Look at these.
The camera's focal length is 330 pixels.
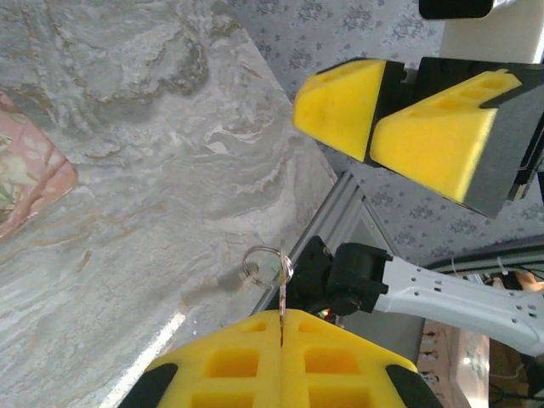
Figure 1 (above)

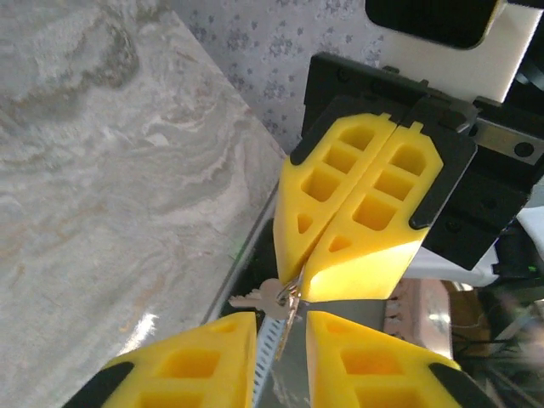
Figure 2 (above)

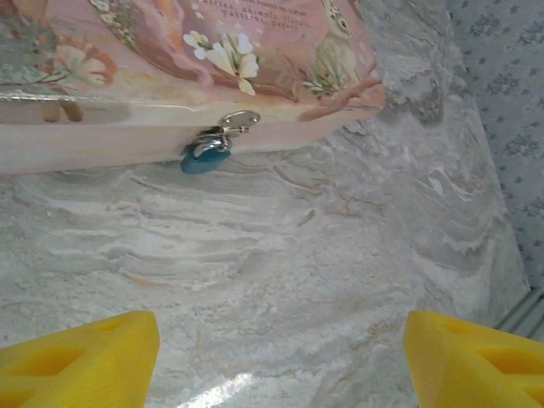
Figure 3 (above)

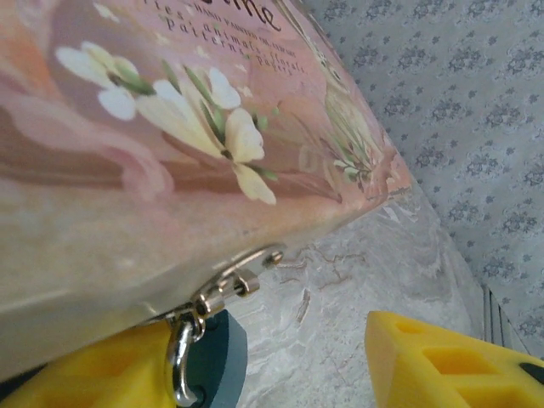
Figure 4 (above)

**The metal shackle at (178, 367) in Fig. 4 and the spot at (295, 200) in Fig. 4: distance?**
45 mm

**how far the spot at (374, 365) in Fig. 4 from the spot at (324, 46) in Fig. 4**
134 mm

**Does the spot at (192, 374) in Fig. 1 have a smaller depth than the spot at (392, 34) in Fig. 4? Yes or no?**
Yes

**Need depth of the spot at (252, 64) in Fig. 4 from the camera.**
88 mm

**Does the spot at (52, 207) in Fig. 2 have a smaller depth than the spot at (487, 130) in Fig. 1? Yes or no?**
No

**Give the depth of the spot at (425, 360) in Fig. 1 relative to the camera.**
728 mm

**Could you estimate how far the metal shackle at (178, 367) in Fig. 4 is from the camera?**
73 mm

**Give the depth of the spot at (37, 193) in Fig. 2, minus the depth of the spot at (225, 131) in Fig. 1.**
-171 mm

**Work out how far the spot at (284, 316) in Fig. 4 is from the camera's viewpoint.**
175 mm

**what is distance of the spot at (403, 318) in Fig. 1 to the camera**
748 mm

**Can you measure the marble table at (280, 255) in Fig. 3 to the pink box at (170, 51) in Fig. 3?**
161 mm

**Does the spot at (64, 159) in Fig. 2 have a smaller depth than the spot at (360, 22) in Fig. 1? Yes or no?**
Yes

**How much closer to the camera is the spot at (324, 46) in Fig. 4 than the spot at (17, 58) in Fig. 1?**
178 mm

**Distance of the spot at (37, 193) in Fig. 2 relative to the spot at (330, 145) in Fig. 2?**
346 mm

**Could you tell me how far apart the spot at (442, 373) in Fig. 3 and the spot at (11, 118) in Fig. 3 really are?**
140 mm

